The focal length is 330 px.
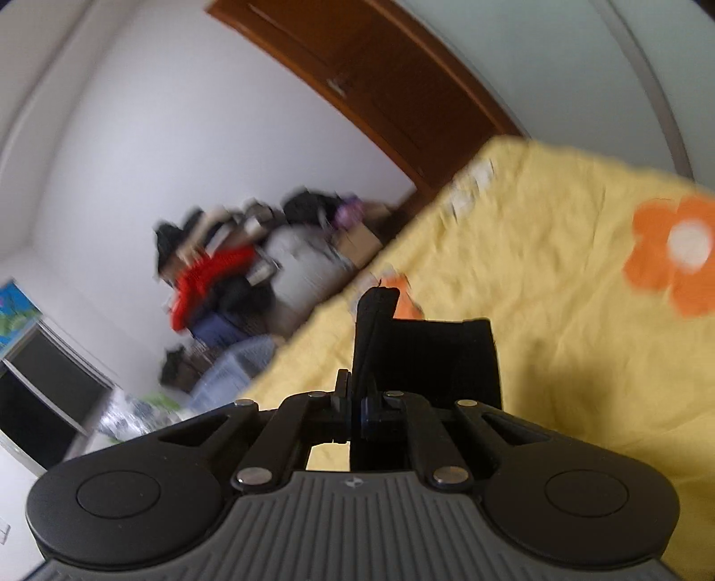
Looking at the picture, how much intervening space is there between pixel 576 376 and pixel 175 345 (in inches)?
124.04

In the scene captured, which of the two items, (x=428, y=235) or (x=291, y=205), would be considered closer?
(x=428, y=235)

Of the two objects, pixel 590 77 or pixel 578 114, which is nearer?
pixel 590 77

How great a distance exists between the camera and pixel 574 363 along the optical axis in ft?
0.53

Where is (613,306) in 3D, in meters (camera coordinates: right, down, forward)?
(0.152, 0.004, 0.154)

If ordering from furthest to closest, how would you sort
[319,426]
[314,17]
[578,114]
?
[314,17] → [578,114] → [319,426]

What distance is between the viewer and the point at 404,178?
222.0cm

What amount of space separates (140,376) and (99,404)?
52.4 cm

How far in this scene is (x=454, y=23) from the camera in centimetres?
70.5

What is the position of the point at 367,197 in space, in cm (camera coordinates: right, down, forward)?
(7.5, -72.9, 226.9)

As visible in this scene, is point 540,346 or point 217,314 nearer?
point 540,346

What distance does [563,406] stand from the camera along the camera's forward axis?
0.15 meters

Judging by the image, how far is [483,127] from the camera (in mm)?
2016

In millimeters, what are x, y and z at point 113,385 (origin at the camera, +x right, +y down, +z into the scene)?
(-2179, 754, 2336)

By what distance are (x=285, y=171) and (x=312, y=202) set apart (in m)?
0.37

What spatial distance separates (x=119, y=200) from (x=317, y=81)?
1.81 metres

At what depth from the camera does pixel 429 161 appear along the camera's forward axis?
7.002 feet

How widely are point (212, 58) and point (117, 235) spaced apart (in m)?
1.60

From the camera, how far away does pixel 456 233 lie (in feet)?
1.16

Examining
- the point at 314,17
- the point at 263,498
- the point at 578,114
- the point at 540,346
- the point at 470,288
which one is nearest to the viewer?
the point at 263,498

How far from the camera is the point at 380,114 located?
6.488 ft

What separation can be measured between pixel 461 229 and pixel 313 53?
2.15m

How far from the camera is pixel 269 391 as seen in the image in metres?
0.52
